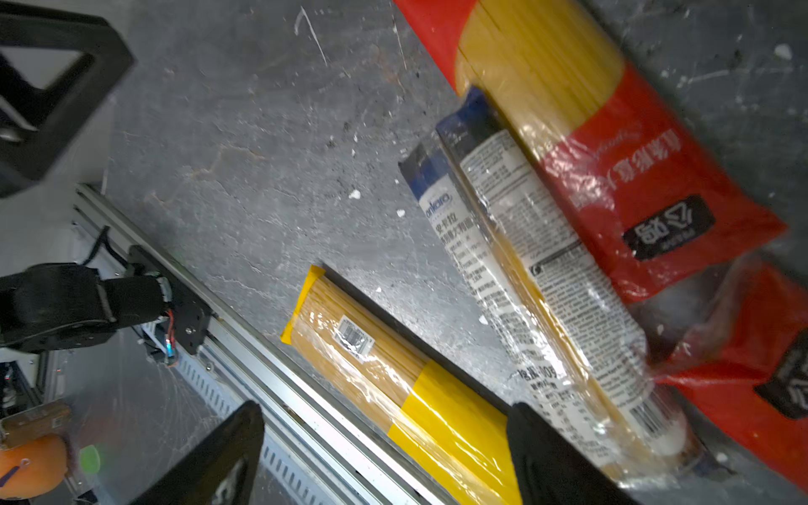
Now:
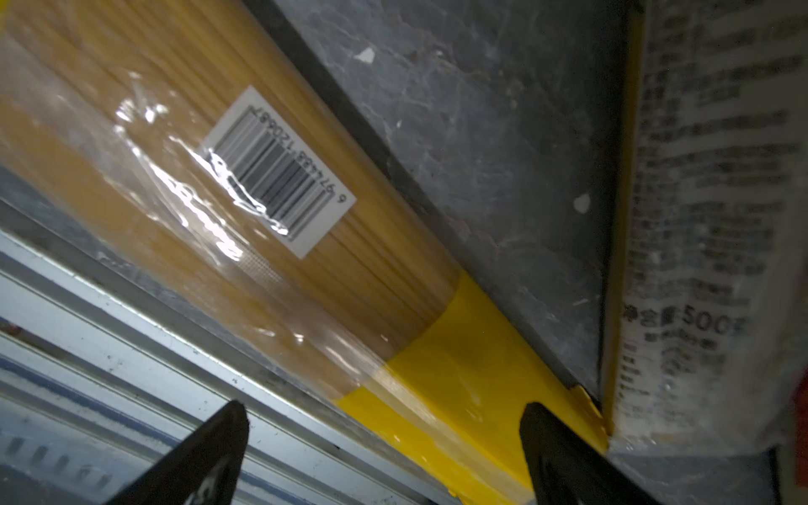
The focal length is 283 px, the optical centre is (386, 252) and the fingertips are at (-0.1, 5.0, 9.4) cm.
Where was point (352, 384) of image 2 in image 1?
[390, 422]
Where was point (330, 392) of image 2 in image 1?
[385, 428]
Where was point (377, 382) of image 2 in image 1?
[398, 419]
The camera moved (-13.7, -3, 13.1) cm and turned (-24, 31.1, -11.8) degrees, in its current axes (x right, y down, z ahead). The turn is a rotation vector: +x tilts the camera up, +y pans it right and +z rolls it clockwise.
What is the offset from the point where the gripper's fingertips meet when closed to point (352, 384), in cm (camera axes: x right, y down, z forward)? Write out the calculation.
Same point in image 1: (390, 422)
Lens distortion: small
Corrected for the turn = (390, 422) rotated by (24, -31.1, 11.8) degrees = (206, 281)
Shift in x = 206 - 352 = -146 px
Pixels from centre = 206 - 386 = -180 px
Depth = (focal length × move right - pixels from centre × move ahead) / shift = (283 × (-13.7) - (-180) × 13.1) / (-146) = (-3877.1 - (-2358)) / (-146) = -1519.1 / (-146) = 10.4 cm
Right of the camera ≈ -1.3 cm
Down from the camera ≈ 4.6 cm
From the fingertips = (right, down, depth) - fingertips = (-1.3, 4.6, 10.4) - (-0.1, 5.0, 9.4) = (-1.2, -0.4, 1.0) cm
Is that point where the fingertips would close? maybe
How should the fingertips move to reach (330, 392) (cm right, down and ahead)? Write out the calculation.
Same point in image 1: (385, 428)
Lens distortion: small
Corrected for the turn = (385, 428) rotated by (24, -31.1, 11.8) degrees = (200, 286)
Shift in x = 200 - 330 = -130 px
Pixels from centre = 200 - 386 = -186 px
Depth = (focal length × move right - pixels from centre × move ahead) / shift = (283 × (-13.7) - (-186) × 13.1) / (-130) = (-3877.1 - (-2436.6)) / (-130) = -1440.5 / (-130) = 11.1 cm
Right of the camera ≈ -2.2 cm
Down from the camera ≈ 5.1 cm
From the fingertips = (right, down, depth) - fingertips = (-2.2, 5.1, 11.1) - (-0.1, 5.0, 9.4) = (-2.1, 0.1, 1.7) cm
Is that point where the fingertips would close? maybe
